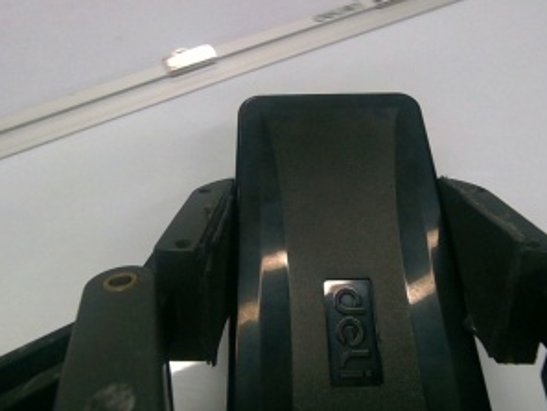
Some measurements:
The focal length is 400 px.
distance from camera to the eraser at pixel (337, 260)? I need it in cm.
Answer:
roughly 8.1 centimeters
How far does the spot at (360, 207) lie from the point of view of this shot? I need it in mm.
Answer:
roughly 87 millimeters
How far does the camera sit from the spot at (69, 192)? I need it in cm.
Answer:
roughly 13.4 centimeters
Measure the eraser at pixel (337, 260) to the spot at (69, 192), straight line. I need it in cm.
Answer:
roughly 9.7 centimeters
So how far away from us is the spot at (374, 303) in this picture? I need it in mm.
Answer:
roughly 76 millimeters
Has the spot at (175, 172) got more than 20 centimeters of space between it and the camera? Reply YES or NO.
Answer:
NO
